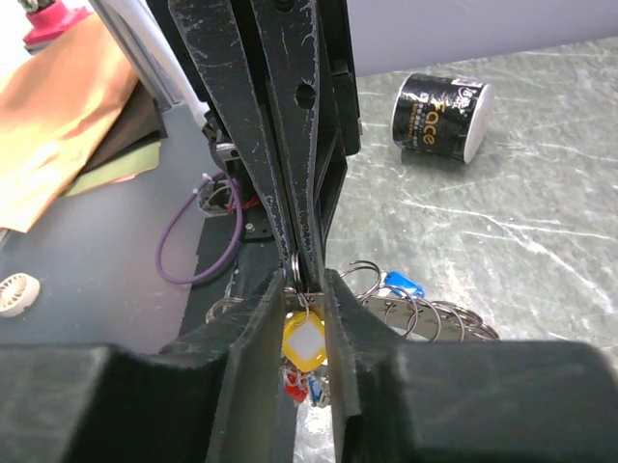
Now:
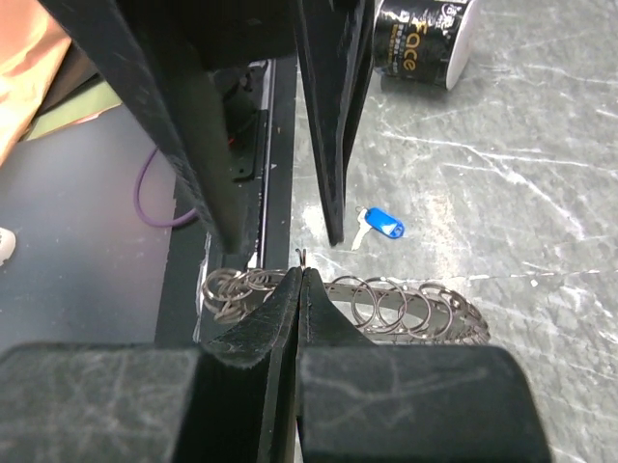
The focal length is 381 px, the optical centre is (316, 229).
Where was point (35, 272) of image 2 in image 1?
[52, 321]
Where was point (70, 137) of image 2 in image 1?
[106, 194]
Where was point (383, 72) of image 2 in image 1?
[404, 146]
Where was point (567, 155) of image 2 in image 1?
[587, 228]
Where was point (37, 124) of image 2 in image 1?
[78, 182]
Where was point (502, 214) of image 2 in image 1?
[524, 283]
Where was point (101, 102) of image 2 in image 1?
[139, 165]
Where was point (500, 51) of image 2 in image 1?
[514, 131]
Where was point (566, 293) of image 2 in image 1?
hidden
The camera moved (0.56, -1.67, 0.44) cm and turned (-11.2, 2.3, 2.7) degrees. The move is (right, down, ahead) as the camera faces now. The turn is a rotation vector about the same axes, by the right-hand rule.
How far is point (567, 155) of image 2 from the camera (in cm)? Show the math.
In image 1: (587, 228)
Lens distortion: small
Corrected for the turn = (587, 228) rotated by (11.2, -2.3, -2.7) degrees = (568, 141)
Shift in y = 141 - 155 = -14 px
Pixels from centre = 141 - 229 = -88 px
Depth = (focal length × move down - pixels from centre × move ahead) / shift = (381 × (-1.67) - (-88) × 0.44) / (-14) = (-636.27 - (-38.72)) / (-14) = -597.55 / (-14) = 42.7 cm
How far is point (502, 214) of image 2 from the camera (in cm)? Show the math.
In image 1: (524, 283)
Lens distortion: small
Corrected for the turn = (524, 283) rotated by (11.2, -2.3, -2.7) degrees = (504, 199)
Shift in y = 199 - 214 = -15 px
Pixels from centre = 199 - 229 = -30 px
Depth = (focal length × move down - pixels from centre × move ahead) / shift = (381 × (-1.67) - (-30) × 0.44) / (-15) = (-636.27 - (-13.2)) / (-15) = -623.07 / (-15) = 41.5 cm
